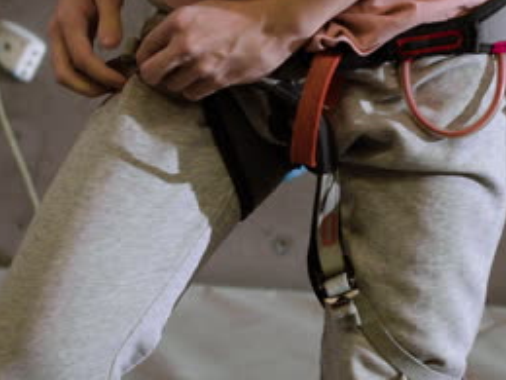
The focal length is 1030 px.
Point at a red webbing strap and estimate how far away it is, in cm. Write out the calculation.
Location: (312, 108)
Opposite edges: (298, 162), (327, 51)
Apparent size = sqrt((327 - 298)**2 + (162 - 51)**2) = 115 px
Physical size ~ 11.5 cm
Depth = focal length * physical size / apparent size = 1030 * 11.5 / 115 = 103.0 cm
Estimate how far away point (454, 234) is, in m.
1.045
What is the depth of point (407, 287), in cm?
104.8
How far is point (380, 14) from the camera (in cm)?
103.5
